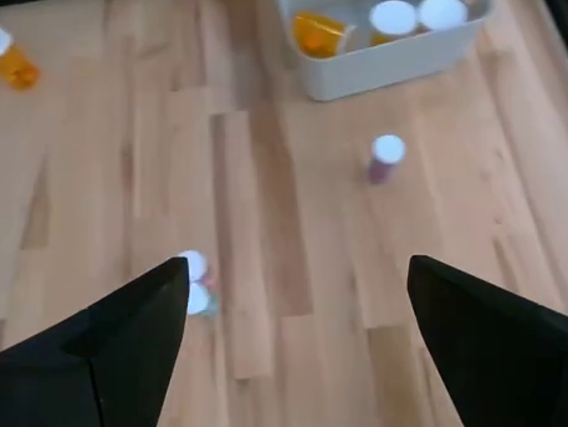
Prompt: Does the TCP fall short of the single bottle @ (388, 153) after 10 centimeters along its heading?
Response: Yes.

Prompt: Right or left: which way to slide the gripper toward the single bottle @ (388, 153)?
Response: Right.

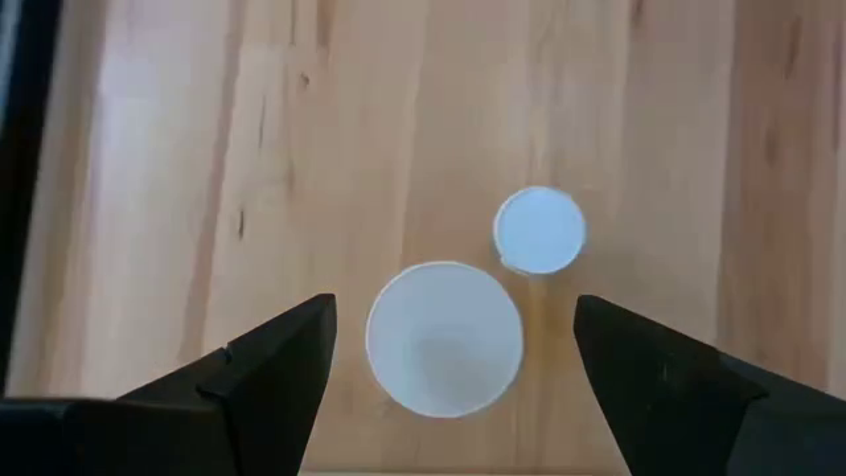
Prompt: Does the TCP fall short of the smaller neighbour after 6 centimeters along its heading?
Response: No.

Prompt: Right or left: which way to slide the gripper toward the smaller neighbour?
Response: Right.

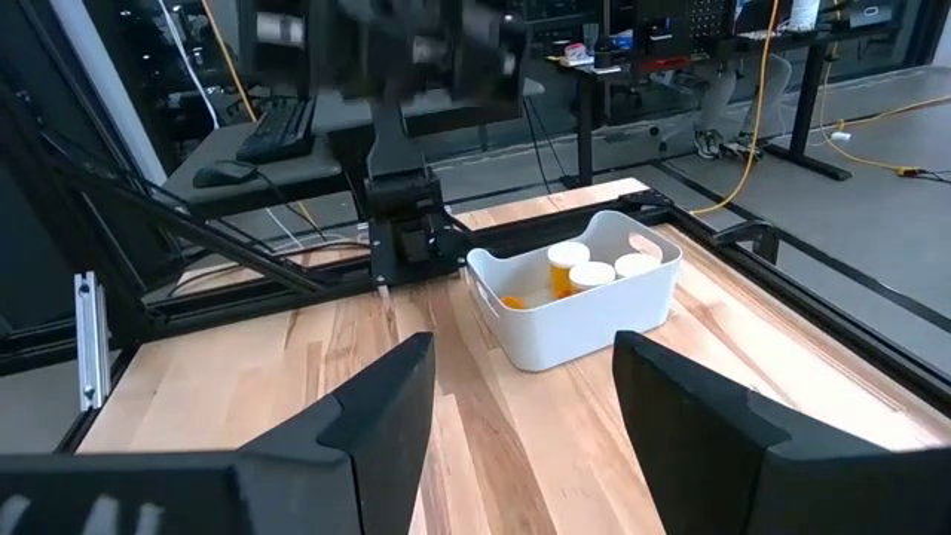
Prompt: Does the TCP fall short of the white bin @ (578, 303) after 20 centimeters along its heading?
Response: Yes.

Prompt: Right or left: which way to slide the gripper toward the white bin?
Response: Right.

